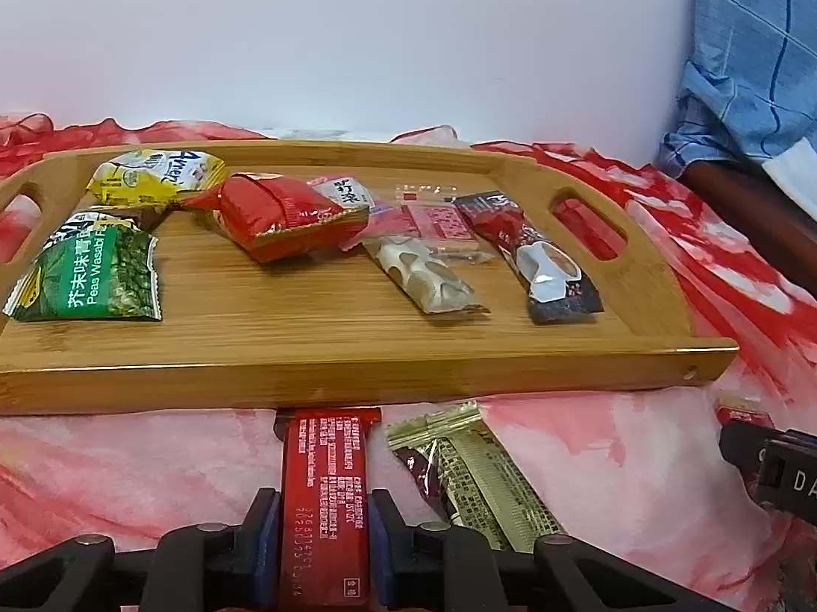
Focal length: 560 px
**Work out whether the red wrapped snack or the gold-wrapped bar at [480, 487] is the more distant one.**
red wrapped snack

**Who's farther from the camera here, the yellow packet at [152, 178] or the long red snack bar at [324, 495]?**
yellow packet

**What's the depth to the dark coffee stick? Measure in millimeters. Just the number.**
256

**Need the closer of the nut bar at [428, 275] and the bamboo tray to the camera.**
bamboo tray

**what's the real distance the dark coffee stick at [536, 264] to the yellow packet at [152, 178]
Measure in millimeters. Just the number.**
221

